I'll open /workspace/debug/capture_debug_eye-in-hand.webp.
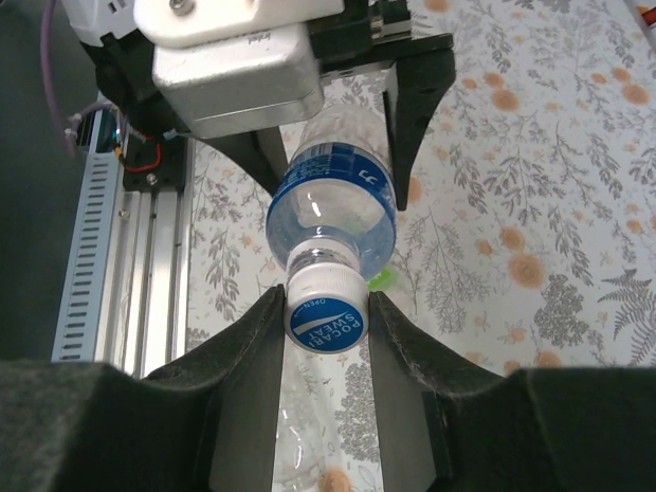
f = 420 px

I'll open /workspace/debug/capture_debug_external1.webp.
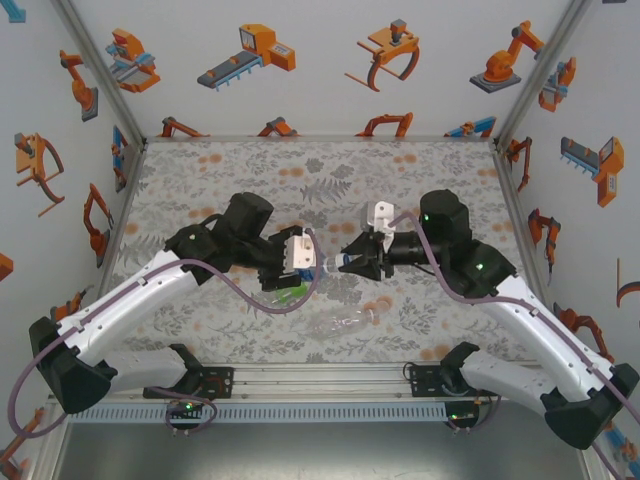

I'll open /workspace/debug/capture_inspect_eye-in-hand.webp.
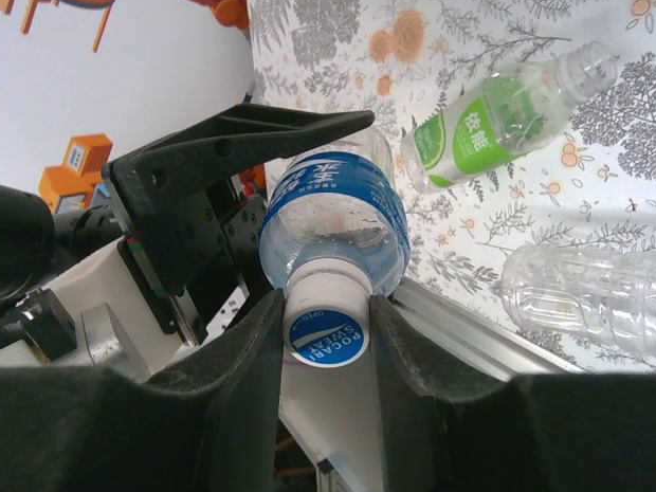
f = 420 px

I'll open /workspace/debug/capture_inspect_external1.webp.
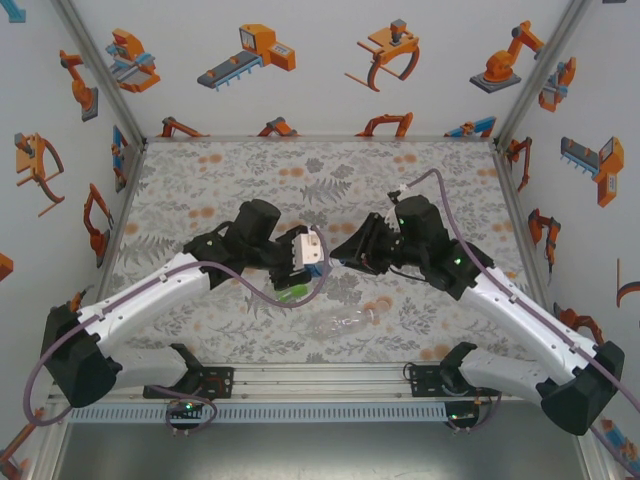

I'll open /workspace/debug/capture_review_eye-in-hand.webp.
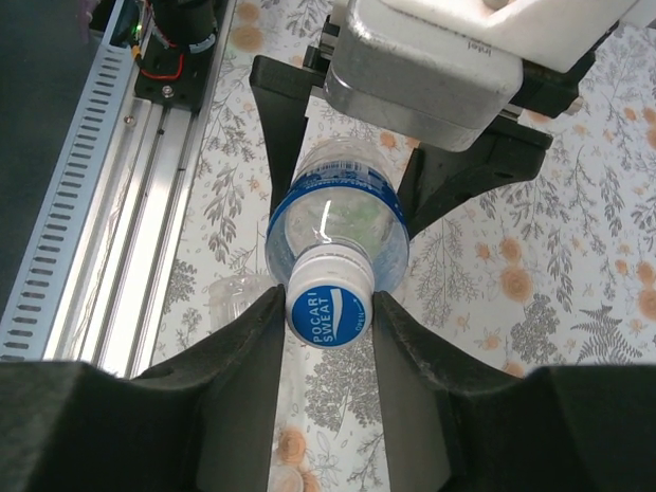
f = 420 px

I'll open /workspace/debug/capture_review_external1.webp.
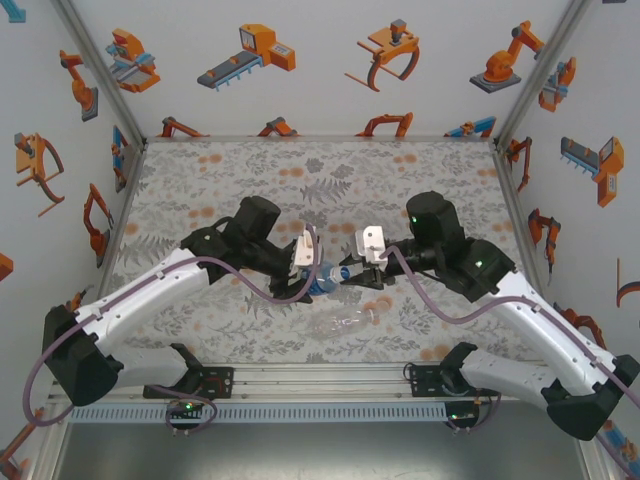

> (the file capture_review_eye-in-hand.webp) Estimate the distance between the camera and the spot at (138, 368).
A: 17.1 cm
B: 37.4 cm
B: 37.4 cm
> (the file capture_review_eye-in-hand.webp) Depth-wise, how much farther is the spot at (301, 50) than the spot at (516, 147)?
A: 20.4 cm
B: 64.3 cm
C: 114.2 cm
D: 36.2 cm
D: 36.2 cm
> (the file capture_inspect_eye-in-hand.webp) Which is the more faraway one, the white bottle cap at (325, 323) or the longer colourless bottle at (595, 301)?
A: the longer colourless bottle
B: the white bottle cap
A: the longer colourless bottle
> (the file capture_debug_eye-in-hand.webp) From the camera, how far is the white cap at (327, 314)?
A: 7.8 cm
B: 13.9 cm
B: 13.9 cm
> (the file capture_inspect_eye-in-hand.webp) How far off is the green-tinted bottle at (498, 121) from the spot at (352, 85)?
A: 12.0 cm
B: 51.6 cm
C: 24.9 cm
C: 24.9 cm
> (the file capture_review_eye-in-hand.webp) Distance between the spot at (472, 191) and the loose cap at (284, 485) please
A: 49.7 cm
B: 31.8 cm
B: 31.8 cm
